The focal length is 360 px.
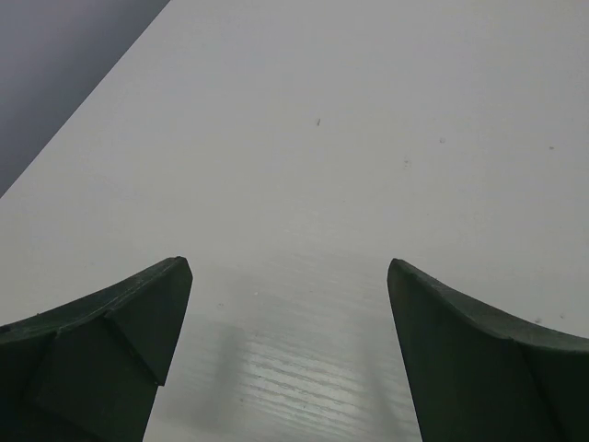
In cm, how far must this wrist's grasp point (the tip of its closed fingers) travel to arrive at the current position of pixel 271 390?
7.4

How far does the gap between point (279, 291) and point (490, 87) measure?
238mm

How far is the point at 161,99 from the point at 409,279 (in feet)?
0.861

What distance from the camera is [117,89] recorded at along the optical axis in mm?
306

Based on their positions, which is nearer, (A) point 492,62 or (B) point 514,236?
(B) point 514,236

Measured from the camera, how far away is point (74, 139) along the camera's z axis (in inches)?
10.91

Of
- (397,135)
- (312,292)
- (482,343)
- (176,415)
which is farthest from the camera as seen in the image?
(397,135)

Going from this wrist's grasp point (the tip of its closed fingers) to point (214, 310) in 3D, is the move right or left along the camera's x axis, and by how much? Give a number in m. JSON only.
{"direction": "left", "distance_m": 0.042}

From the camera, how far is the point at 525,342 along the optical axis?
0.065m

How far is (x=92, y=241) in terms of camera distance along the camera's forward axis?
0.750 feet

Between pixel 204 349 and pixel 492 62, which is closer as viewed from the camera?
pixel 204 349

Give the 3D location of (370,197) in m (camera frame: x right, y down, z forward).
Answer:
(0.047, -0.018, 0.237)

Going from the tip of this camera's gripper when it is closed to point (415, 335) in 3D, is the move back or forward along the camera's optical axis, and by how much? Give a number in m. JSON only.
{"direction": "back", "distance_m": 0.038}

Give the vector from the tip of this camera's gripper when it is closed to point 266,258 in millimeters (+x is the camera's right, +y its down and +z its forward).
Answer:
(-15, 4, 68)

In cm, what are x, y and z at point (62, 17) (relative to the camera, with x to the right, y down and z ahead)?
(-19.5, -17.0, 29.3)

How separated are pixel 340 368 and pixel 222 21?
1.112 feet

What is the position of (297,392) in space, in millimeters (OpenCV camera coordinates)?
(0, 84, 178)

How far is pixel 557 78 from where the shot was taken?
0.955ft

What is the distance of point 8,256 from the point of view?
22.6cm

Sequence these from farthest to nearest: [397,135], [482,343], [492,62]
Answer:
[492,62]
[397,135]
[482,343]

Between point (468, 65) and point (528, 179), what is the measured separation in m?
0.123

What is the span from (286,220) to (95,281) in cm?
12.1

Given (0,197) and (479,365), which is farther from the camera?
(0,197)

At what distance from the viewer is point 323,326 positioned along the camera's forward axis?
19.5cm

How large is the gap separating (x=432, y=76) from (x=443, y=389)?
276mm

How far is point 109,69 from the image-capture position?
0.349 meters

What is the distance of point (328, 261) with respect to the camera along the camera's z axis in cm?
21.5
